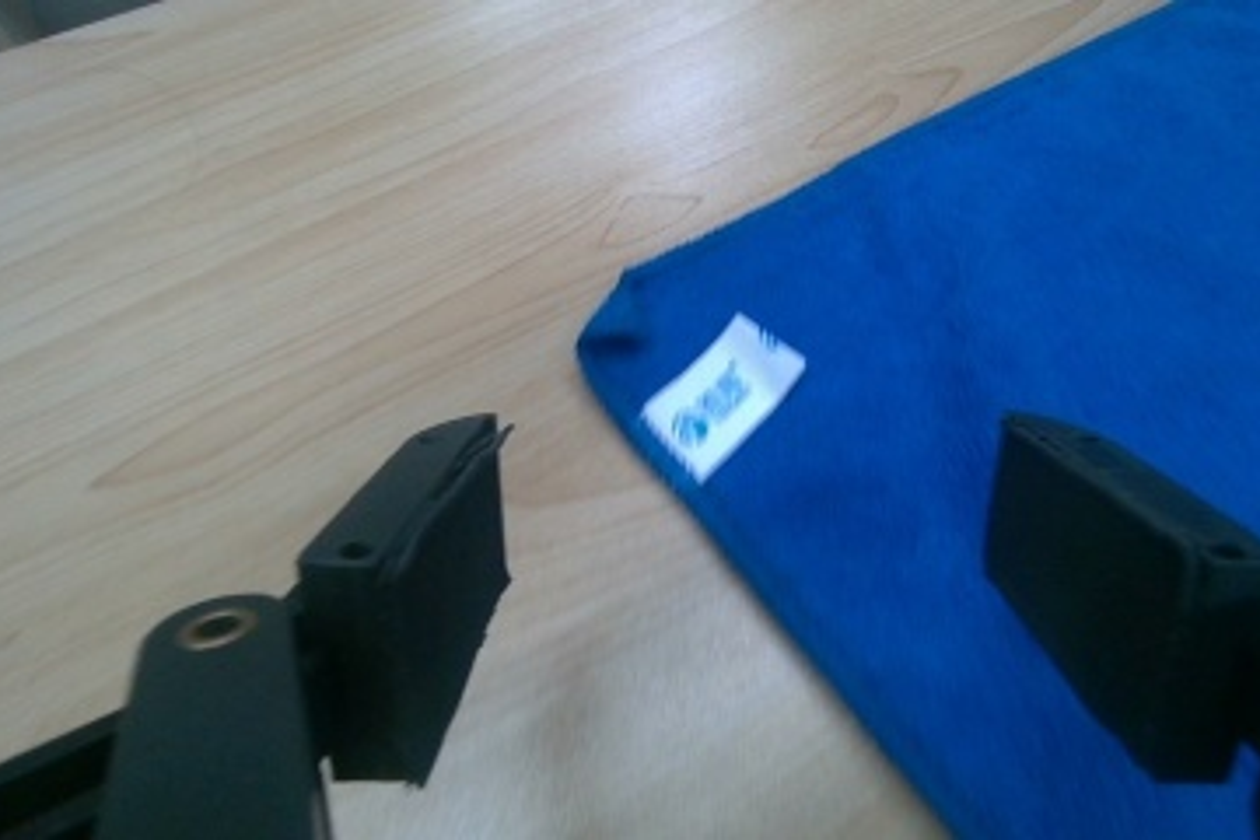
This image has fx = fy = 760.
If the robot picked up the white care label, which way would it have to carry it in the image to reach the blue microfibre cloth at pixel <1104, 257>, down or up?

up

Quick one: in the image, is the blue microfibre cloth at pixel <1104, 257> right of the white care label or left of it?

right

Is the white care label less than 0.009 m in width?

no

